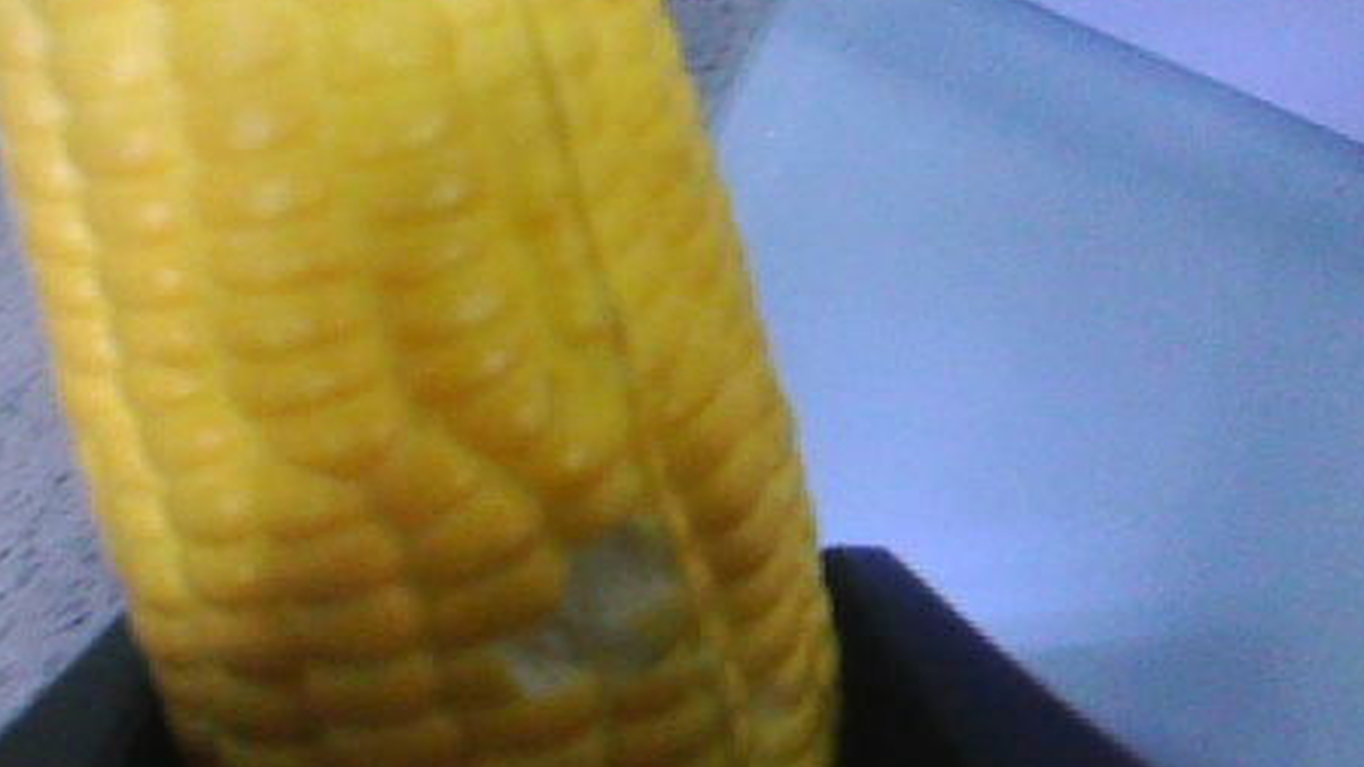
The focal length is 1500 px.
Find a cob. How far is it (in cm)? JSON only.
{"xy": [427, 412], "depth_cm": 8.4}
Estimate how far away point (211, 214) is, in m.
0.082
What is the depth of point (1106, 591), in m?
1.130
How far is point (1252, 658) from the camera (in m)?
1.124
